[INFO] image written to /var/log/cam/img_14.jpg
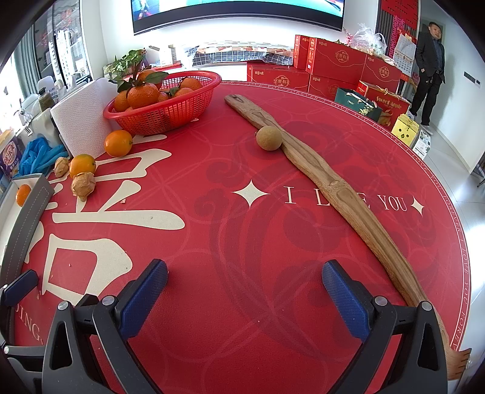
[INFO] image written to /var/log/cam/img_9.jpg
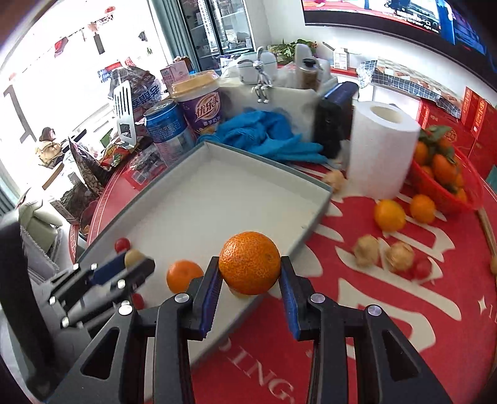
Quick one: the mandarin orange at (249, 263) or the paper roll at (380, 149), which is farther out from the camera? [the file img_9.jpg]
the paper roll

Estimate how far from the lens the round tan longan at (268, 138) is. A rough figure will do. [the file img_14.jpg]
166mm

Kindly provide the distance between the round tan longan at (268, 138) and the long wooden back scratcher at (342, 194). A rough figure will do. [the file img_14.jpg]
84mm

